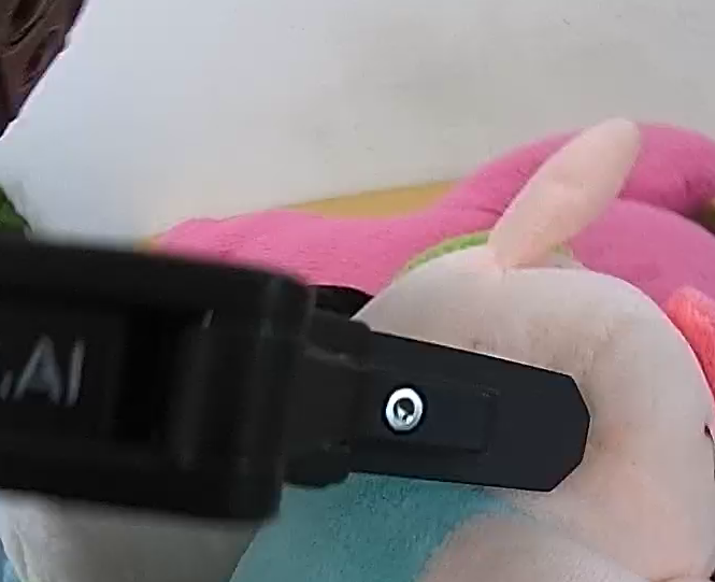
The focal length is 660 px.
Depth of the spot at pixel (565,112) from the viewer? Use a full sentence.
Along the camera's viewing axis, the spot at pixel (565,112) is 0.714 meters out.
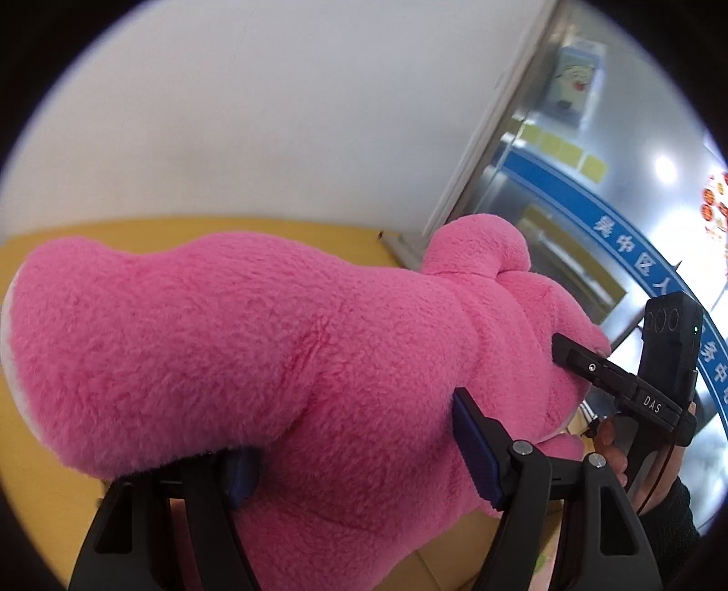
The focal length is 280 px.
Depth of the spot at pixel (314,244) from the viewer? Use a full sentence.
Along the camera's viewing axis, the spot at pixel (314,244) is 0.651 meters out.
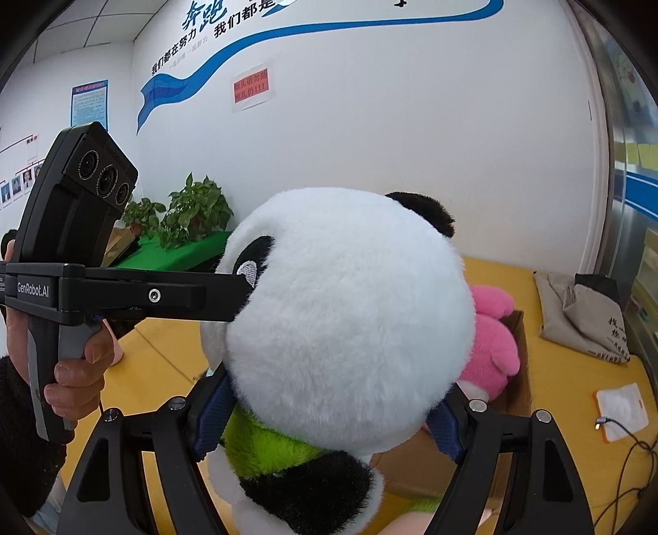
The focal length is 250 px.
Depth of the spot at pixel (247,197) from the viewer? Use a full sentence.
Along the camera's viewing axis, the spot at pixel (247,197) is 1.156 meters out.
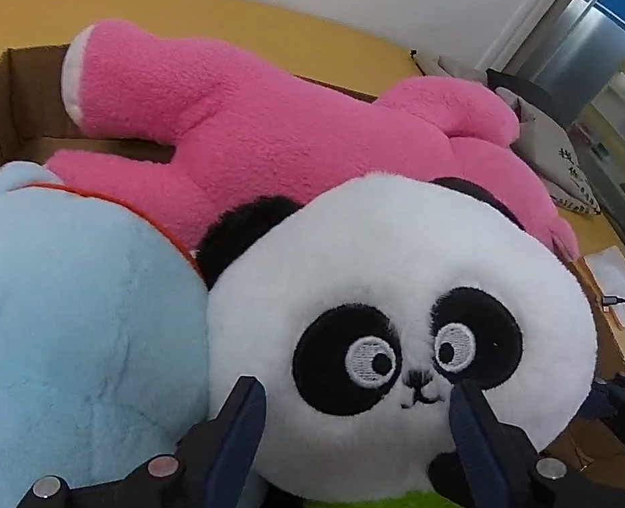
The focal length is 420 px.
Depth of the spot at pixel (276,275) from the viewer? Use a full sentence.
Along the camera's viewing axis, the spot at pixel (276,275) is 0.138 meters out.
